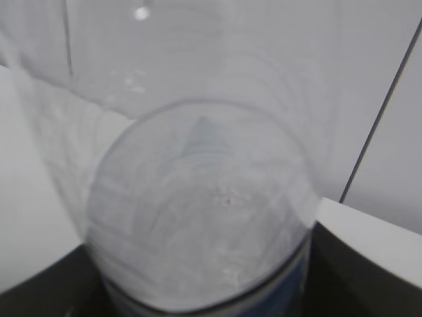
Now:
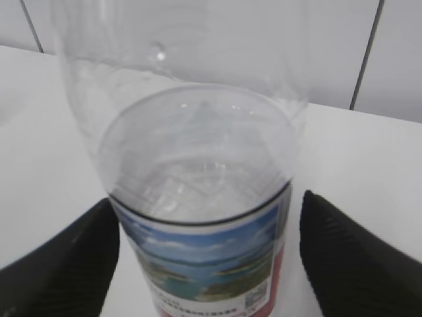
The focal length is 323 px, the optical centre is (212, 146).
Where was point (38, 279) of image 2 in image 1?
on the gripper
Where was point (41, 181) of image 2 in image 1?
[50, 223]
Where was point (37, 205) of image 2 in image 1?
[43, 246]
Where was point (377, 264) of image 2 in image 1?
on the gripper
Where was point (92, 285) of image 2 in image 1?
on the gripper
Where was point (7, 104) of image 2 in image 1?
[28, 140]
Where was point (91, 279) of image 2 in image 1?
on the gripper
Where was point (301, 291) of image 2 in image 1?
out of view
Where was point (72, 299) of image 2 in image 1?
on the gripper
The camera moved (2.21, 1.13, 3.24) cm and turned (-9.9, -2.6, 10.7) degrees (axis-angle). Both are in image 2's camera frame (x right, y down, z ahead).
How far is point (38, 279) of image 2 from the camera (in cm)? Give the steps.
Match in image 1: it moves with the camera, so can't triangulate
Depth by eye ≈ 6.9 cm
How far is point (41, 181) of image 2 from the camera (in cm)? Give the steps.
Match in image 1: (50, 223)
Lens distortion: small
Without the rotation = (50, 223) rotated by (9.9, 2.6, -10.7) degrees = (84, 191)
Shift in x = 84 - 41 = 43 px
Pixels from centre = 84 - 212 = -128 px
Depth = (focal length * move right - pixels from centre * move ahead) / shift = (323 * 2.21 - (-128) * 3.24) / 43 = (713.83 - (-414.72)) / 43 = 1128.55 / 43 = 26.2 cm
